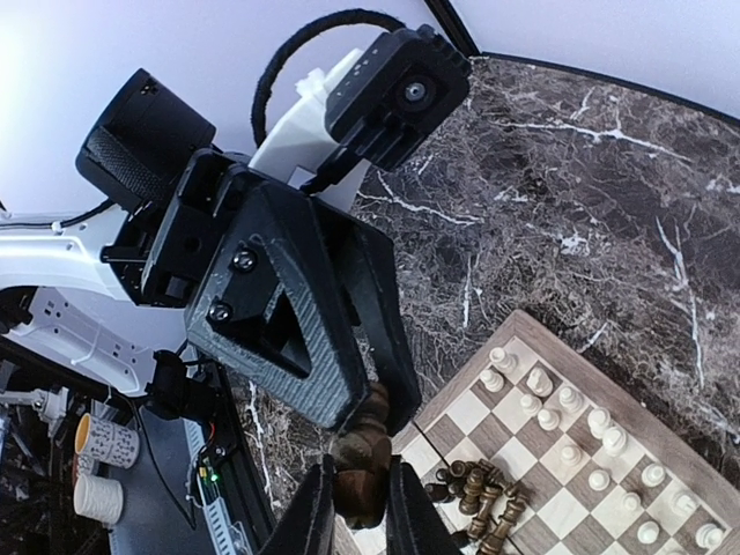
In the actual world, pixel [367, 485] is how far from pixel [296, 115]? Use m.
0.133
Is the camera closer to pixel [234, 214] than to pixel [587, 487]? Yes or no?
Yes
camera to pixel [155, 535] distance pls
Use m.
0.522
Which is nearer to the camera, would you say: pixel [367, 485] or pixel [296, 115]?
pixel [367, 485]
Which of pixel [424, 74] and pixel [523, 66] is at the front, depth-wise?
pixel [424, 74]
